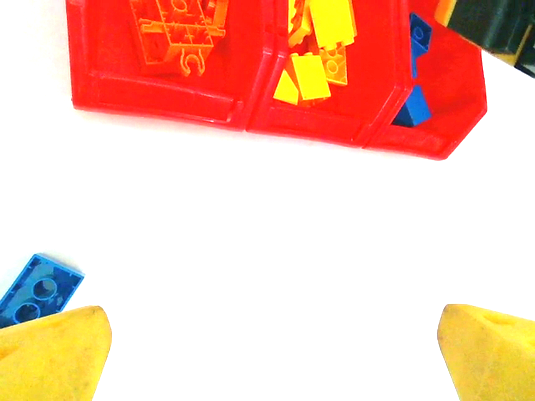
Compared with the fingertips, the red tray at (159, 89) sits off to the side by 7.5 centimetres left.
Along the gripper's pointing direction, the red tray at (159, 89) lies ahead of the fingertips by 15.8 centimetres.
